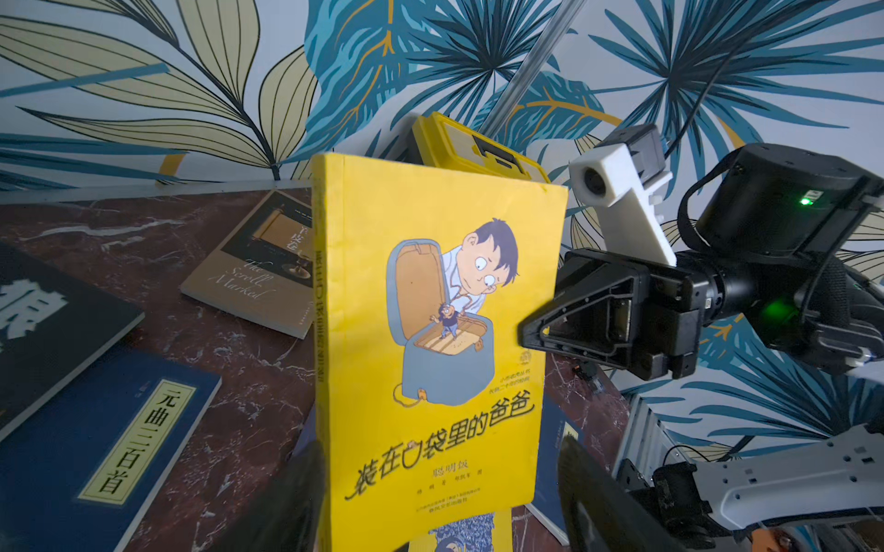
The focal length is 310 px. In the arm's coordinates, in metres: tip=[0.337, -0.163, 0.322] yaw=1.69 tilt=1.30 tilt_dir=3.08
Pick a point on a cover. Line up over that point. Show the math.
Cover: at (444, 335)
Where the gripper would land: (337, 507)
Gap right in the image ≈ 0.024 m
Gap up in the image ≈ 0.069 m
Image right, in the arm's axes = (cos(yaw), sin(yaw)) = (cos(1.69), sin(1.69)) = (-0.119, 0.993)
Image up, in the arm's axes = (-sin(yaw), cos(yaw)) = (-0.993, -0.119)
Move = gap right · image right + gap up · image up = 0.024 · (-0.119, 0.993) + 0.069 · (-0.993, -0.119) = (-0.071, 0.016) m
Target = tip + move = (0.337, -0.163) + (-0.071, 0.016) = (0.266, -0.147) m
Distance to move = √((-0.071)² + 0.016²) = 0.073 m
Lined up already (within 0.02 m)? 0.073 ≥ 0.02, so no
